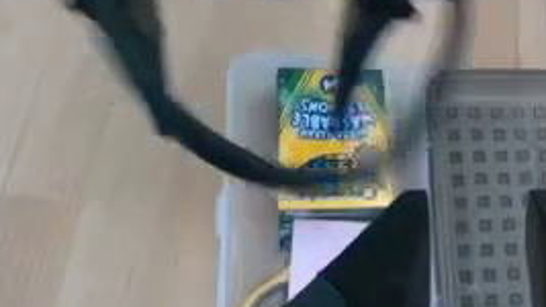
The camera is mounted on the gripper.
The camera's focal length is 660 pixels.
Depth estimate for pixel (418, 136), please. A rough figure will do.
Answer:
About 18 inches from the camera.
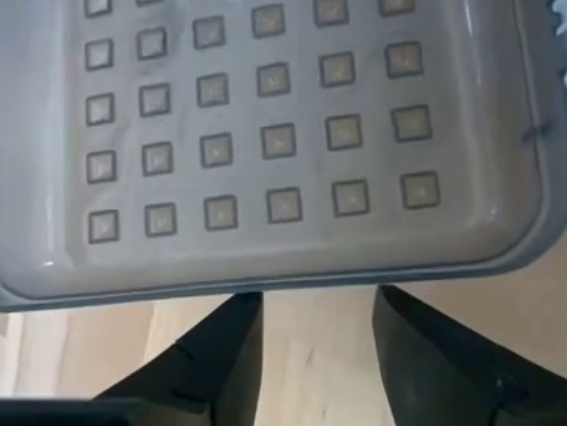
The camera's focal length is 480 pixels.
Depth estimate for pixel (249, 357), please. A rough figure will do.
Answer:
About 3 inches from the camera.
